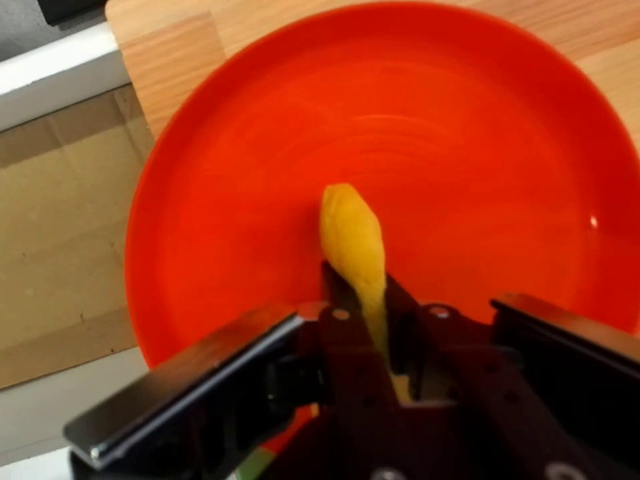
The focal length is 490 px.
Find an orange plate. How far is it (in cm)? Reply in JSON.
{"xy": [407, 99], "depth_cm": 17.6}
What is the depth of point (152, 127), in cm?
19.3
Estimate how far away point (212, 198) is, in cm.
18.2
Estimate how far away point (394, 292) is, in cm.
14.2
